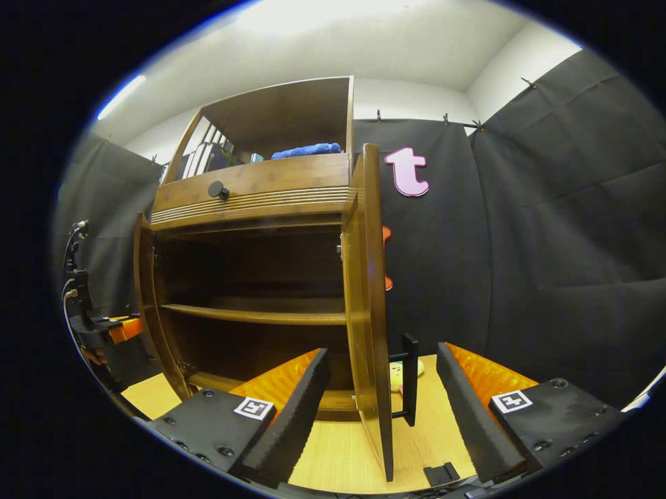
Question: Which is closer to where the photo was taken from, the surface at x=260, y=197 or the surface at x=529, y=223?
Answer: the surface at x=260, y=197

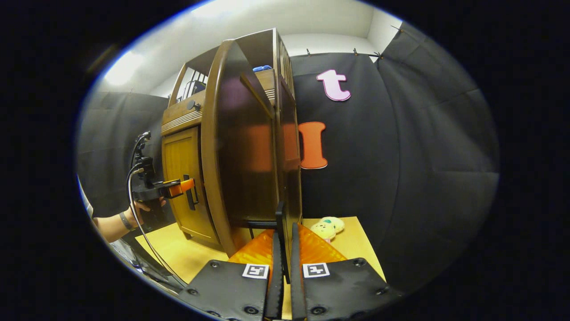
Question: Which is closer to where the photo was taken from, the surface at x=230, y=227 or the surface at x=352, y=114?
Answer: the surface at x=230, y=227

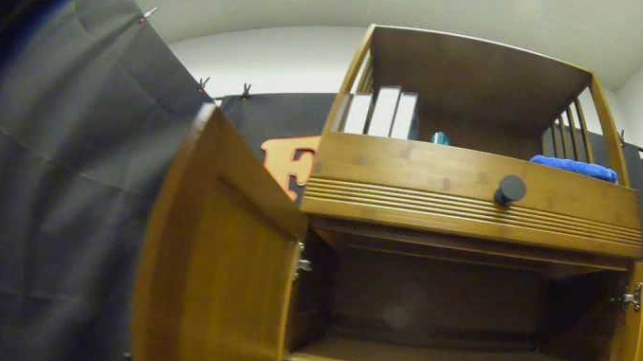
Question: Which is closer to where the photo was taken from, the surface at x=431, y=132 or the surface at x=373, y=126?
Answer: the surface at x=373, y=126

